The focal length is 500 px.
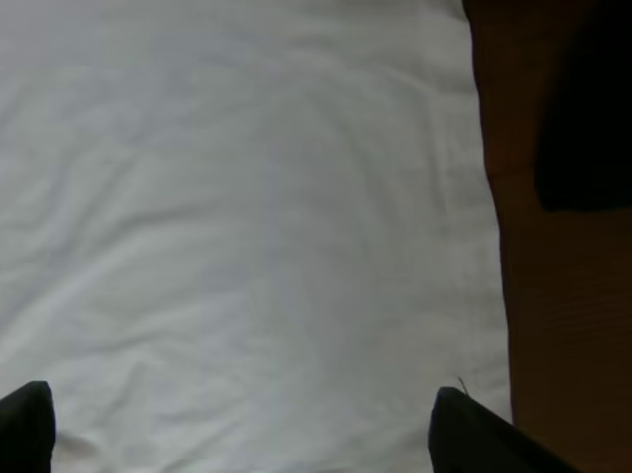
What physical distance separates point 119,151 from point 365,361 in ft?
0.549

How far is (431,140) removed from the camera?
0.240 metres

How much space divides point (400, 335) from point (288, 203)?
0.288 feet

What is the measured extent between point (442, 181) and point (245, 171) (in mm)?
93

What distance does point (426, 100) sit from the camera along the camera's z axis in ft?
0.774

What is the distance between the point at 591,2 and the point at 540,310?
137 mm

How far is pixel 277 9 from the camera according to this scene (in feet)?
0.753

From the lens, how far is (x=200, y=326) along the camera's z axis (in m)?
0.264

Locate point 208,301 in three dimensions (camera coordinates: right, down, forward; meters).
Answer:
(-0.057, 0.035, 0.261)

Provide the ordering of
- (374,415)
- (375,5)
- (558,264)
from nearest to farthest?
(375,5), (558,264), (374,415)

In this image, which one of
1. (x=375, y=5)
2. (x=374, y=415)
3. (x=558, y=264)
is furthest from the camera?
(x=374, y=415)

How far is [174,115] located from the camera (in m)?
0.241

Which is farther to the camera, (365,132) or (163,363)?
(163,363)

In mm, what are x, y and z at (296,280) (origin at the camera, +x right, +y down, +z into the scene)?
(-11, 22, 256)

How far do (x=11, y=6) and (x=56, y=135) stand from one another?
0.220 feet

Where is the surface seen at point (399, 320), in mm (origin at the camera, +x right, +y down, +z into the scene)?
(41, 42, 259)

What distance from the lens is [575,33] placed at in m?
0.228

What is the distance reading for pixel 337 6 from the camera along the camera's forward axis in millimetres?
229

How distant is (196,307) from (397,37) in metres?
0.165

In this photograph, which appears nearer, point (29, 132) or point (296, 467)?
point (29, 132)

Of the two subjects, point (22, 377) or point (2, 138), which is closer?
point (2, 138)

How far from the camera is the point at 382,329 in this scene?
0.853ft

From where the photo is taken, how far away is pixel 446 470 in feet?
0.304
